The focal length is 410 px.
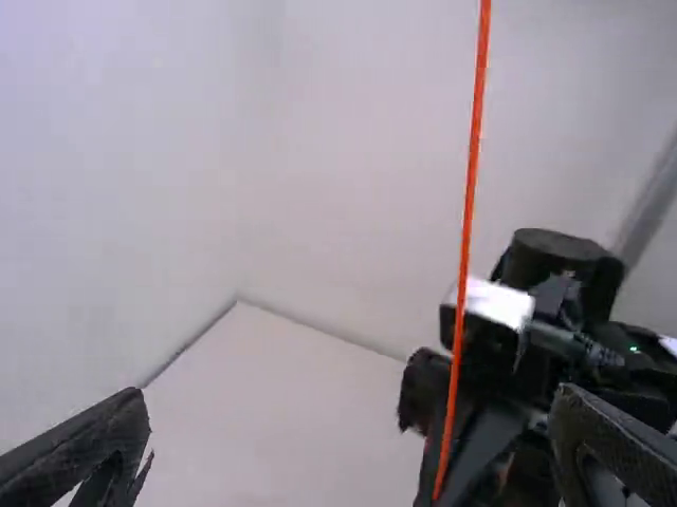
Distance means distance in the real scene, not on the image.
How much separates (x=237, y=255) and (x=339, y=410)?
0.444 meters

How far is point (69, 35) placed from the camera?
1.412 ft

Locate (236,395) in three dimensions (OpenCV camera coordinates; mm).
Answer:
(-215, 268, 797)

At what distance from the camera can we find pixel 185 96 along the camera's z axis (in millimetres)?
636

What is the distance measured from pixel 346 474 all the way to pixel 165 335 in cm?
42.5

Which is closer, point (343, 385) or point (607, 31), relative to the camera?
point (607, 31)

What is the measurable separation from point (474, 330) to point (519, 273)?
0.088 meters

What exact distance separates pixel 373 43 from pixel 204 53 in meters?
0.335

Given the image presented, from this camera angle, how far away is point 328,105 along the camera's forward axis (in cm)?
87.0

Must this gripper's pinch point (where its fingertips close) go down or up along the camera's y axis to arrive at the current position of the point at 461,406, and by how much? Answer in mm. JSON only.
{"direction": "down", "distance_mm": 44}

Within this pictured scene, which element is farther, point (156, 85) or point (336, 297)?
point (336, 297)

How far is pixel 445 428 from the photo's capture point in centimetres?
20.1

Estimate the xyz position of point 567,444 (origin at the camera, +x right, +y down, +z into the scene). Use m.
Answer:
(0.046, 0.039, 0.086)

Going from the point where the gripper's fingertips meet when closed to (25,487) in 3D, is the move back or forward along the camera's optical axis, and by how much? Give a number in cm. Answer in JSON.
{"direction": "back", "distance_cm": 3.5}

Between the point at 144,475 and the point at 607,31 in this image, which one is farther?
the point at 607,31

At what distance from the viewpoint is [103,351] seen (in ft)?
2.077

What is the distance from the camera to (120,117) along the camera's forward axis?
0.527 metres

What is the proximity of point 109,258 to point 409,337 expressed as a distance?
0.689 metres

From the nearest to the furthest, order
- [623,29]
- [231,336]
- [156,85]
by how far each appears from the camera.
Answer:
1. [156,85]
2. [623,29]
3. [231,336]

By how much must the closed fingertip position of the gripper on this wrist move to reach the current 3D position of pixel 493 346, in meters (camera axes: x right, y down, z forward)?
(0.073, 0.011, 0.112)

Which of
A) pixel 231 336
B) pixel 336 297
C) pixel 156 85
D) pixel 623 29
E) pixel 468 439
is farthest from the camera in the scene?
pixel 336 297

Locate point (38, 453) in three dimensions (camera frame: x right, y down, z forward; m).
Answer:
(-0.048, 0.031, 0.064)

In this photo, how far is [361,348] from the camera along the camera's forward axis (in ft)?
3.458

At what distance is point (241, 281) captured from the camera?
3.548 feet

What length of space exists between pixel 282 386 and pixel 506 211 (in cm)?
58.9

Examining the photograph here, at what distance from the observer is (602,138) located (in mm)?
768

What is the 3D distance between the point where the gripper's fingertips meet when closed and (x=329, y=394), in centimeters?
81.7
